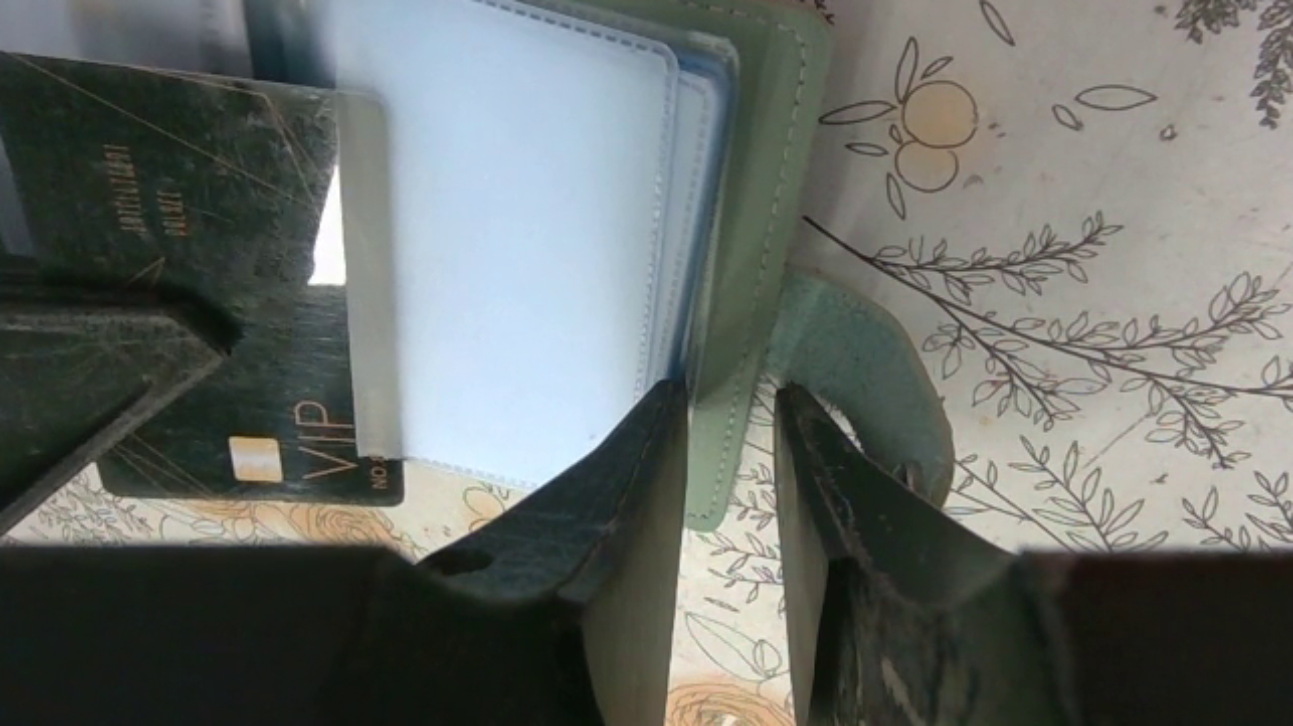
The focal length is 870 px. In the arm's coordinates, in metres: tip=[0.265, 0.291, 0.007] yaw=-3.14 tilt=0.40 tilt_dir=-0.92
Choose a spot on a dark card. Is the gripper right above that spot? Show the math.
Dark card: pixel (171, 163)
Where the gripper would land: (730, 398)
Offset right in the image ~ -0.084 m
Offset up in the image ~ 0.042 m
Image right, in the arm's axes = (cos(yaw), sin(yaw)) = (cos(-3.14), sin(-3.14)) = (-1.000, -0.002)
Image up, in the arm's axes = (-sin(yaw), cos(yaw)) = (0.002, -1.000)
Move = offset right * image right + offset up * image up = -0.084 * (-1.000, -0.002) + 0.042 * (0.002, -1.000) = (0.084, -0.042) m
New position = tip + move = (0.265, 0.291) + (0.084, -0.042) = (0.349, 0.249) m
Distance to move = sqrt(0.084**2 + (-0.042)**2) = 0.094 m
Lined up (within 0.02 m)? 0.094 >= 0.02, so no
